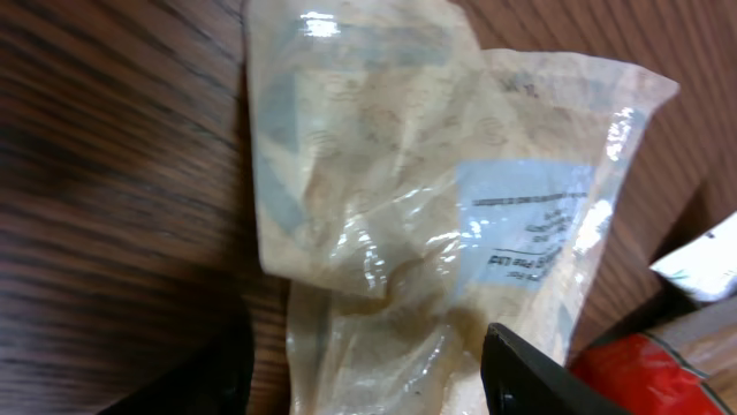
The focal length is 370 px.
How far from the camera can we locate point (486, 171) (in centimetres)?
11.0

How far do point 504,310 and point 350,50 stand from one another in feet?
0.313

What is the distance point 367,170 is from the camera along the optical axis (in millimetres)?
95

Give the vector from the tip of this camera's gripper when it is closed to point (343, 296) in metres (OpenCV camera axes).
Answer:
(-0.006, -0.010, 0.006)

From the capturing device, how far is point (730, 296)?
0.812 ft

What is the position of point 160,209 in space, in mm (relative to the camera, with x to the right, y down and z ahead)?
(-43, 1, 78)

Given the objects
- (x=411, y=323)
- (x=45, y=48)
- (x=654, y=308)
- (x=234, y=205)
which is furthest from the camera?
(x=654, y=308)

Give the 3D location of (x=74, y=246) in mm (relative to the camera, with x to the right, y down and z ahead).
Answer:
(-57, 8, 72)

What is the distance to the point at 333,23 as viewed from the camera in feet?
0.270

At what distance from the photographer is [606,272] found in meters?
0.213

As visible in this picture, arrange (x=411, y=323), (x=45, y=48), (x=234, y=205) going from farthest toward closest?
1. (x=411, y=323)
2. (x=234, y=205)
3. (x=45, y=48)

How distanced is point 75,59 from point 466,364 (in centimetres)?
12.2

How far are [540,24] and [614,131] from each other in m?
0.061

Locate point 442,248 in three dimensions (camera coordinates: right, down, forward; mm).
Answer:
(22, 12, 107)

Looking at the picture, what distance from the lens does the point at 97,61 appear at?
0.065m

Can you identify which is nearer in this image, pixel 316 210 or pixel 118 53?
pixel 118 53

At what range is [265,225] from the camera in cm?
8.7

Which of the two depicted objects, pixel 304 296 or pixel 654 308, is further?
pixel 654 308

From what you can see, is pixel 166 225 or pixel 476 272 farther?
pixel 476 272

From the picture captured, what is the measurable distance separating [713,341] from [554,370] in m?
0.223

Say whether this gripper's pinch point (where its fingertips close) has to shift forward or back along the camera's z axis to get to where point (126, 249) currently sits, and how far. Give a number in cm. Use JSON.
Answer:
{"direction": "back", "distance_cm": 1.7}

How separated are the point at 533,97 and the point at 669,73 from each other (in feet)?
0.362

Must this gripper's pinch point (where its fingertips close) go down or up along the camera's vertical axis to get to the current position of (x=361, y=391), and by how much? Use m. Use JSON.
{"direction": "down", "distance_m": 0.018}

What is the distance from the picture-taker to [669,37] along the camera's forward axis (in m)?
0.165

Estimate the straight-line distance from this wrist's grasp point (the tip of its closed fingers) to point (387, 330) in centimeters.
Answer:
1.3

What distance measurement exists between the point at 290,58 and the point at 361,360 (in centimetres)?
8.1

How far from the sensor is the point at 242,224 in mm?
89
